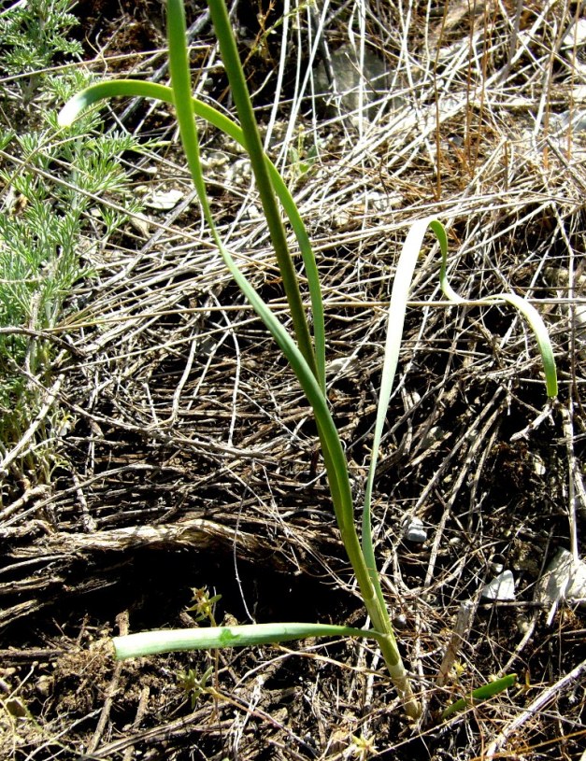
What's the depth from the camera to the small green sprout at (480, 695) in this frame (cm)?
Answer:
Its depth is about 50.1 cm.
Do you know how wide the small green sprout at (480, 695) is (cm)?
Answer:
0.7 cm
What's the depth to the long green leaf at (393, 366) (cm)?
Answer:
48.9 cm or so.
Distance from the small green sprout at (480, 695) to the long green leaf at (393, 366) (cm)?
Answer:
Roughly 16.4 cm.
